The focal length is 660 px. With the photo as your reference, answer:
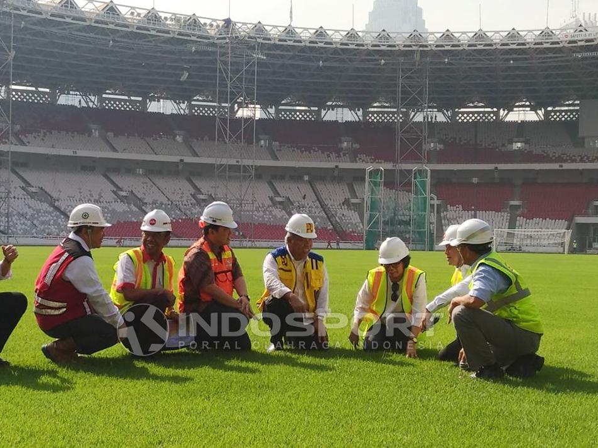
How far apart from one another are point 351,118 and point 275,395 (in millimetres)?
57243

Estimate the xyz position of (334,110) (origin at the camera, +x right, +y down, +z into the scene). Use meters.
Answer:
(3.17, -10.25, 59.89)

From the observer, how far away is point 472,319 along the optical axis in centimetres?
545

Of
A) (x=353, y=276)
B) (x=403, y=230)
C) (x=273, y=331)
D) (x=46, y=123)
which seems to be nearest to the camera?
(x=273, y=331)

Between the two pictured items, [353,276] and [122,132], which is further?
[122,132]

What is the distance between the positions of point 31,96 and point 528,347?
54.3 metres

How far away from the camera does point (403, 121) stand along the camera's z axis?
58529 millimetres

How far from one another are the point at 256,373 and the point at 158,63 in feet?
146

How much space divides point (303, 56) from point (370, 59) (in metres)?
4.75

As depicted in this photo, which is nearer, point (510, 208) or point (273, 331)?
point (273, 331)

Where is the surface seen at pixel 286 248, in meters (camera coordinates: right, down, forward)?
(-0.14, 0.26, 7.08)

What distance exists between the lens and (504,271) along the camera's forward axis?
5430 millimetres

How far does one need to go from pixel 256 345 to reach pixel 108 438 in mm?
3499

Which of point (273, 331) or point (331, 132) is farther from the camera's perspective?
point (331, 132)

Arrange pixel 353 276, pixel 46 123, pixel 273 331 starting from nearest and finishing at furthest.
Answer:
pixel 273 331 < pixel 353 276 < pixel 46 123

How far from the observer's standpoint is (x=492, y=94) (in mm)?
54309

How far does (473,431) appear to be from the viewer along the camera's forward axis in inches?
163

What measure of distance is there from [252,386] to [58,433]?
1.69m

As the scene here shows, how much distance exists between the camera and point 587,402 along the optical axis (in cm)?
495

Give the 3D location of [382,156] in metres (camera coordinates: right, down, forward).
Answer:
(7.32, -5.87, 58.28)

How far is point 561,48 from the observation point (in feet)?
146

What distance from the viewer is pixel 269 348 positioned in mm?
6872

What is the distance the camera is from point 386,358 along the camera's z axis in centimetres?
653
